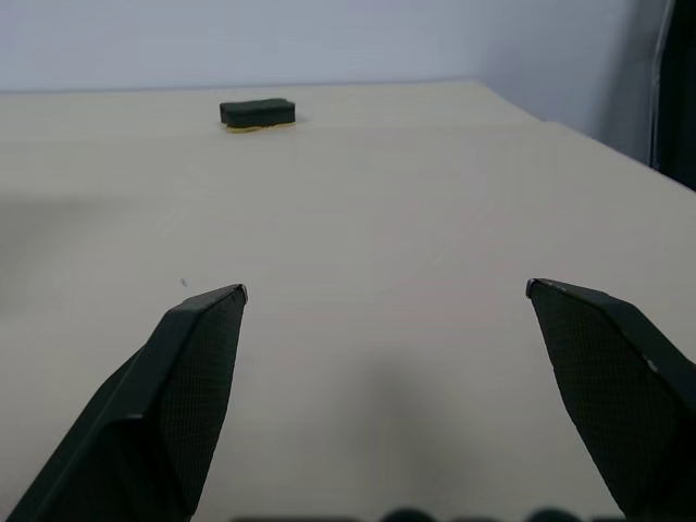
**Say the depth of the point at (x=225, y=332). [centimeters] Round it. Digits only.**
9

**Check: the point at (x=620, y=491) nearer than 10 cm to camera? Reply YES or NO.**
YES

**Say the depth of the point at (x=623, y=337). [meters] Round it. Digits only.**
0.07

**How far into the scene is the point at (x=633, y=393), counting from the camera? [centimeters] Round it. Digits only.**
7

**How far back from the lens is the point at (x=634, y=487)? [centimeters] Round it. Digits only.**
7

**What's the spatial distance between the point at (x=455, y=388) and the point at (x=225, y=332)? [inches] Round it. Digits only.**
4

